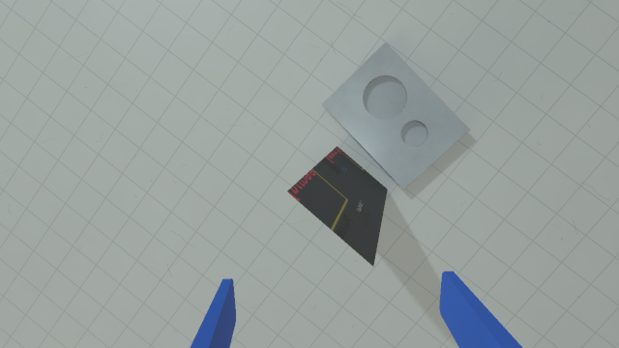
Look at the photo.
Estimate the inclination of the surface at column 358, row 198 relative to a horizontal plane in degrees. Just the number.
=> 77
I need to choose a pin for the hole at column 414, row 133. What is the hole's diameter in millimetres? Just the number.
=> 20
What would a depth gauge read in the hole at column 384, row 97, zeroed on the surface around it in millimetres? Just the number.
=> 5
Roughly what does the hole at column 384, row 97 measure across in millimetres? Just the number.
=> 32
